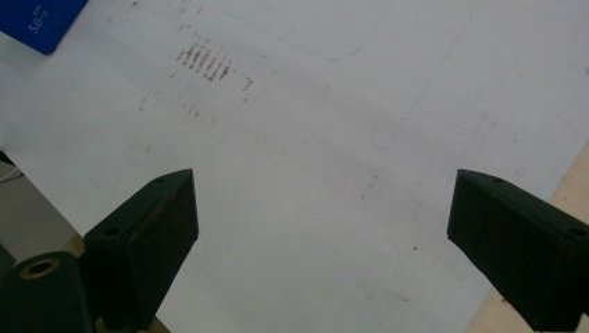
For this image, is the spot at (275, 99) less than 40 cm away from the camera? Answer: Yes
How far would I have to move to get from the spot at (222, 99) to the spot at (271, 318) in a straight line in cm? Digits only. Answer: 22.0
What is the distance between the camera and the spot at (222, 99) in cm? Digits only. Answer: 32.2
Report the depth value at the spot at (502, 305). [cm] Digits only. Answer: 22.4
